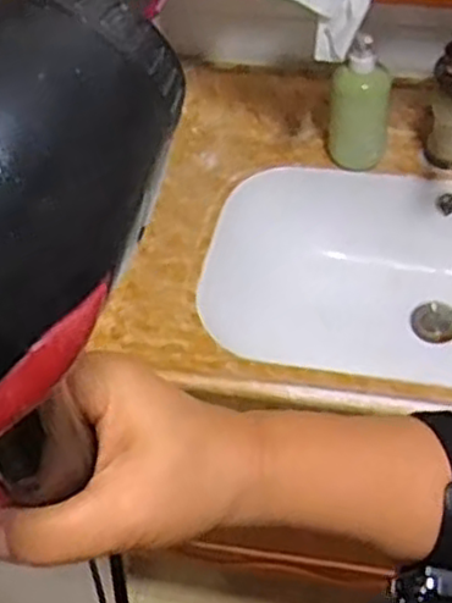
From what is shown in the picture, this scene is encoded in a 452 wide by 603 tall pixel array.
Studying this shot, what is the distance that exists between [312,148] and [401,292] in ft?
0.771

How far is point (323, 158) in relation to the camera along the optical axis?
1086 mm

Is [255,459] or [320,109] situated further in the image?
[320,109]

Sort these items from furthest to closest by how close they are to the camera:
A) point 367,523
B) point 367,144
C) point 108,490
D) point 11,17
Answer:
point 367,144 → point 367,523 → point 108,490 → point 11,17

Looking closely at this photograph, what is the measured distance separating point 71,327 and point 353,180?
91.8 centimetres

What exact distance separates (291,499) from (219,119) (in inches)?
33.72

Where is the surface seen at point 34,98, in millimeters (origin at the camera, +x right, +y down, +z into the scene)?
(-46, -49, 197)

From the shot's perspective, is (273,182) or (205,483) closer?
(205,483)

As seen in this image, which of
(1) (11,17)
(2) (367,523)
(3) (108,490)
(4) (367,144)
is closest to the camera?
(1) (11,17)

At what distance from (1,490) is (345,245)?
2.857 ft

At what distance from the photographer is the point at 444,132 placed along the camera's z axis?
1.046 metres

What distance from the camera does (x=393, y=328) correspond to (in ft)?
3.775

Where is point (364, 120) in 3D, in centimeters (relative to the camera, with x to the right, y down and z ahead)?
(17.6, -23.0, 101.6)

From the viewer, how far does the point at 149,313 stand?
92.1 centimetres

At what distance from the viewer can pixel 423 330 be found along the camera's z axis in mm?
1060

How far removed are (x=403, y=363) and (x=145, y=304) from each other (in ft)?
1.376

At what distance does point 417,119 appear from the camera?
106.0cm

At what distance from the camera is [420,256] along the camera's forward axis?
1.100m

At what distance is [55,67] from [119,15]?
0.066 ft

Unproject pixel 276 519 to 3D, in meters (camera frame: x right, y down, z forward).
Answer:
(0.021, 0.086, 0.337)

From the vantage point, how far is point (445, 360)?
113.8 cm

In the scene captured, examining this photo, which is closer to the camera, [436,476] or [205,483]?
[205,483]

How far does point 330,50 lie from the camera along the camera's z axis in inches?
33.62
